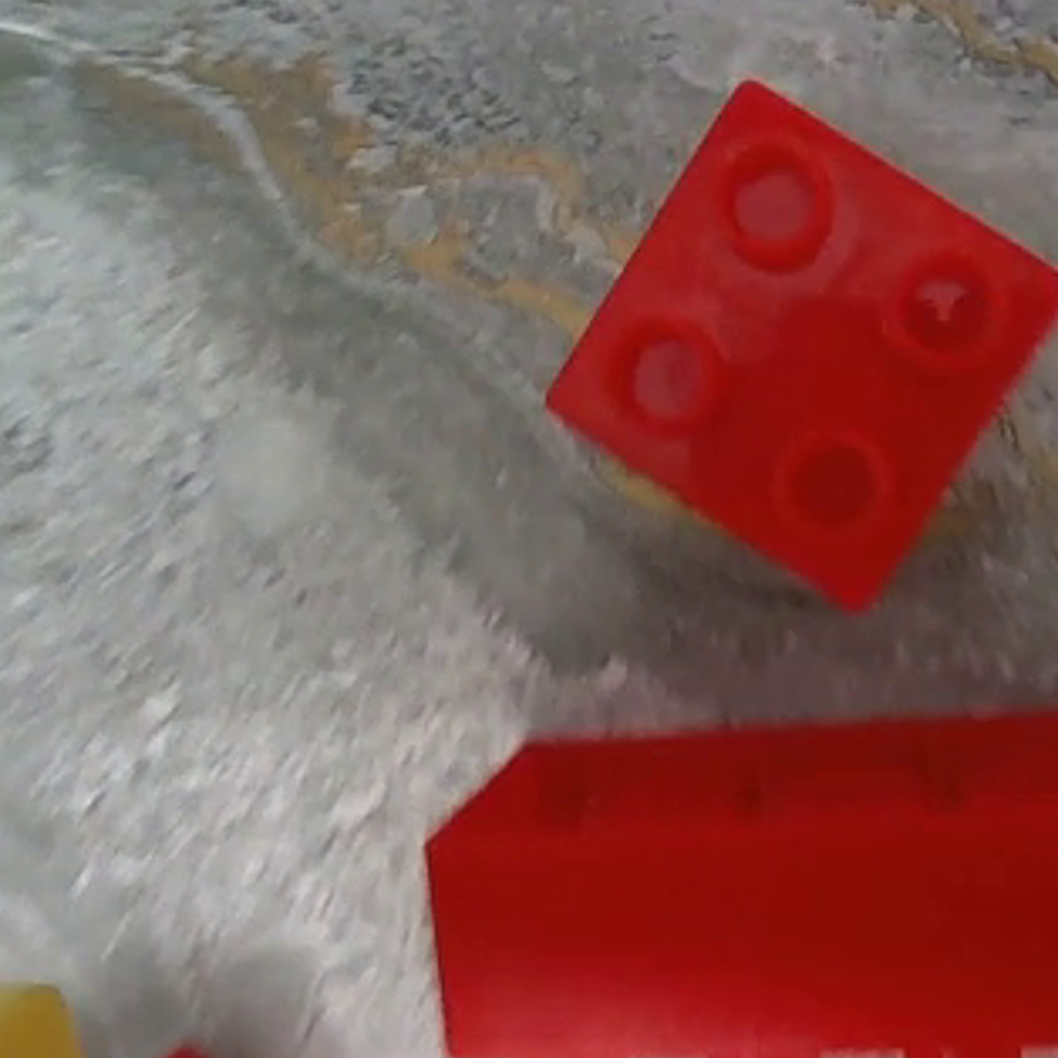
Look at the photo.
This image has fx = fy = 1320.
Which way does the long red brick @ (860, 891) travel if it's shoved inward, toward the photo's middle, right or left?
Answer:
Left.
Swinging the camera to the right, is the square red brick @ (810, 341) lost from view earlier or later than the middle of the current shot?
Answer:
Later.
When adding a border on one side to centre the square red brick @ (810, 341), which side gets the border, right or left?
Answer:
Right.
